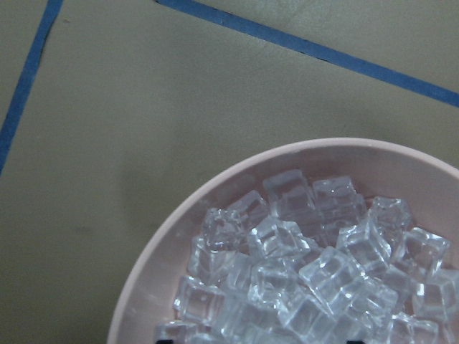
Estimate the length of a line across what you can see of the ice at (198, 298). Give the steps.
Physical size: about 2.2 cm
Edges: (191, 321), (204, 284)
Size in pixels = sqrt((204 - 191)^2 + (321 - 284)^2) = 39 px
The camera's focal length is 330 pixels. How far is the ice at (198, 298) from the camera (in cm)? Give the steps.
Distance = focal length * physical size / size in pixels = 330 * 2.2 / 39 = 18.6 cm
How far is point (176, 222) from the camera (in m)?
0.139
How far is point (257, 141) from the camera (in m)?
0.237
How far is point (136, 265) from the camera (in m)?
0.136
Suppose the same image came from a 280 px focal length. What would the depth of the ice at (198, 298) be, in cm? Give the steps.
Distance = focal length * physical size / size in pixels = 280 * 2.2 / 39 = 15.8 cm
